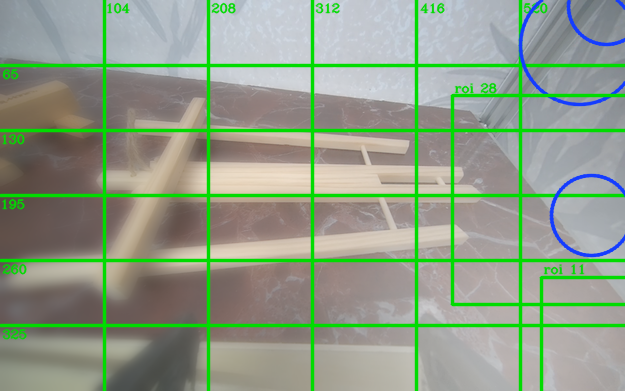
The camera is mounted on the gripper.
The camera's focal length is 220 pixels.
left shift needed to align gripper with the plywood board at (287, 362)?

Yes

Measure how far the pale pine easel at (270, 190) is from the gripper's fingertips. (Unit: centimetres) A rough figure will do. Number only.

14

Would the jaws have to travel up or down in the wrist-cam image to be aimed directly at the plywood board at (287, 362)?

down

